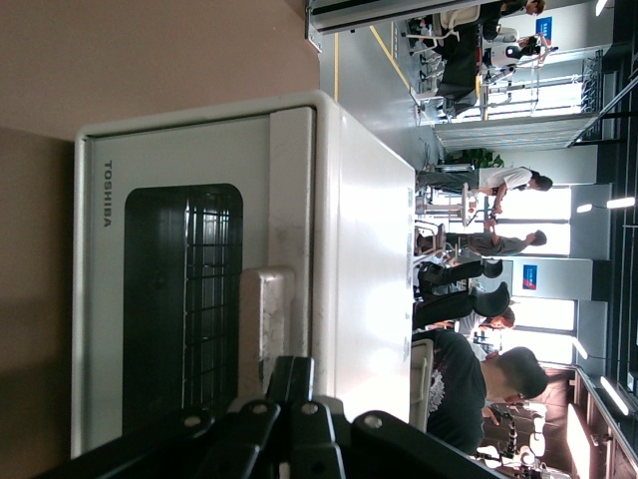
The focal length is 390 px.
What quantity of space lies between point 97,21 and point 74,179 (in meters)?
0.131

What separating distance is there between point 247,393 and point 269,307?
0.037m

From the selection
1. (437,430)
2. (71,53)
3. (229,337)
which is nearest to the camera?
(229,337)

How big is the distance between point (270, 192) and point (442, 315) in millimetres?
2174

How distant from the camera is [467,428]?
4.298 ft

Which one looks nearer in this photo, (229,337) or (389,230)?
(229,337)

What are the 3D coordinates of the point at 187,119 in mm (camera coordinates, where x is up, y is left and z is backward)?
(66, 73, -207)

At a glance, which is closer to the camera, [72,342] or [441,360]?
[72,342]

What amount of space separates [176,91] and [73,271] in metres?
0.198

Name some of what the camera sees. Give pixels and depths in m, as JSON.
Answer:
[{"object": "silver bar handle", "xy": [264, 319], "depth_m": 0.157}]

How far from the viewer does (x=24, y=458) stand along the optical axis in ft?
0.812

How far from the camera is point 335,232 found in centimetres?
18.1

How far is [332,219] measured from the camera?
0.178m

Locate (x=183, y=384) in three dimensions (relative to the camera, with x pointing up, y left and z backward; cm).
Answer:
(-8.8, 8.6, -23.5)

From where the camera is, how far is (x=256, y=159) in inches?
7.46

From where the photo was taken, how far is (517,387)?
1.350 metres

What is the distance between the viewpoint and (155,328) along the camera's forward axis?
23.5 centimetres

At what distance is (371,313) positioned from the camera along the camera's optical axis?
0.235m
